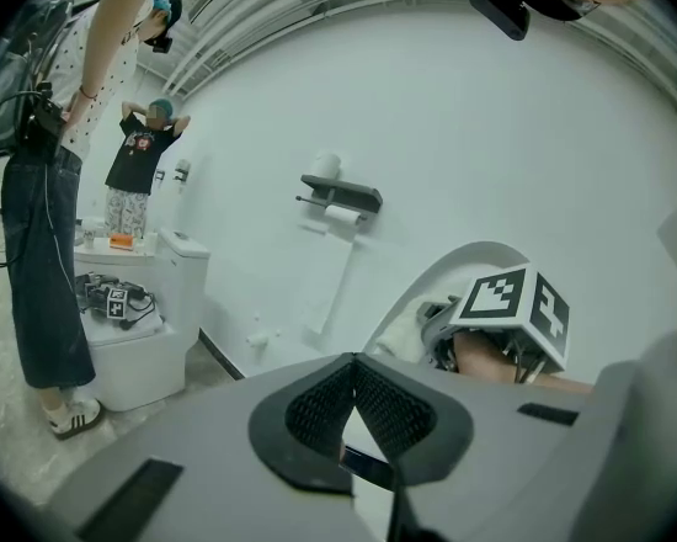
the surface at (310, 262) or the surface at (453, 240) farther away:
The surface at (310, 262)
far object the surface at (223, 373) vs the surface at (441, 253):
The surface at (223, 373)
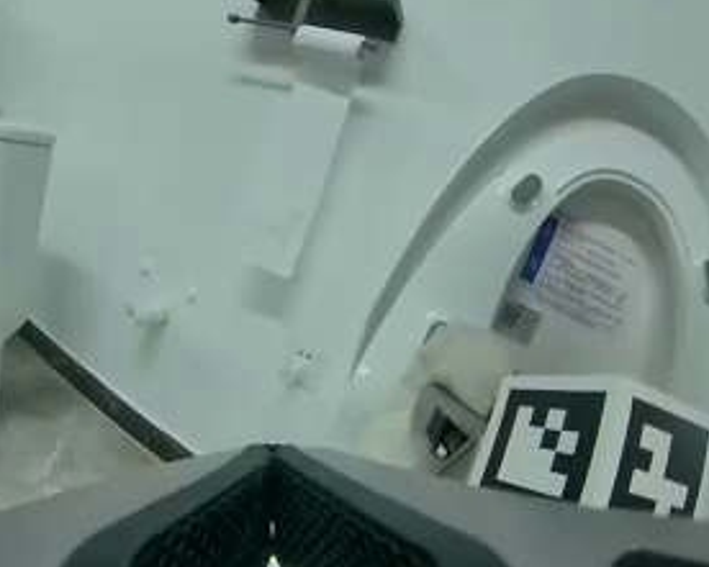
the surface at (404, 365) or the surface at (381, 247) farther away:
The surface at (381, 247)
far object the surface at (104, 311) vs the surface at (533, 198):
The surface at (104, 311)
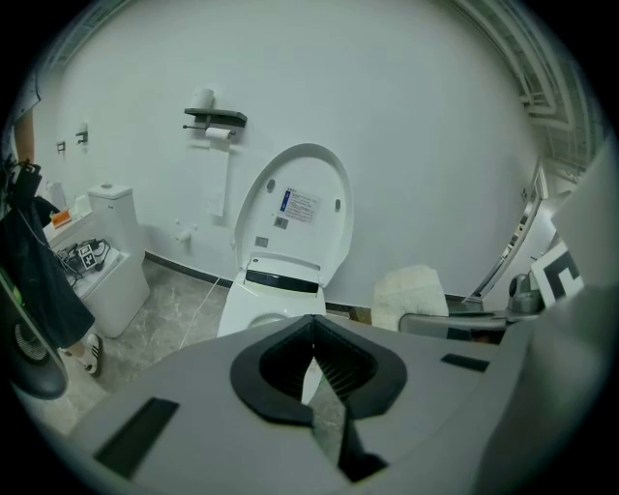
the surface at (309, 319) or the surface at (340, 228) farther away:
The surface at (340, 228)
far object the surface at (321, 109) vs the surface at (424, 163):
The surface at (424, 163)
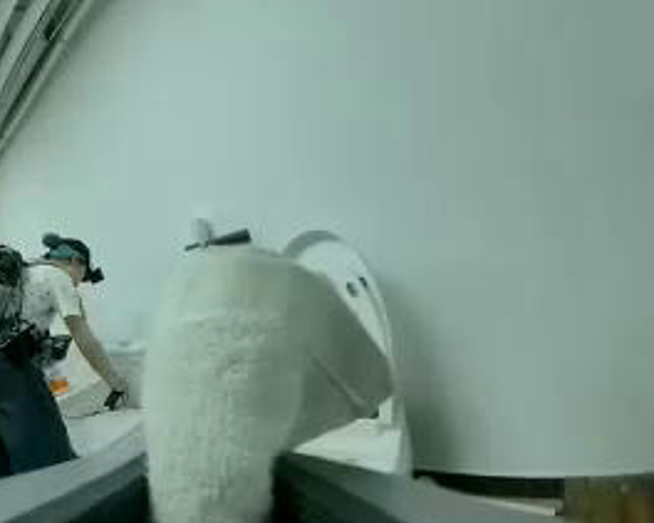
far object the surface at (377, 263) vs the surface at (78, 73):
The surface at (78, 73)
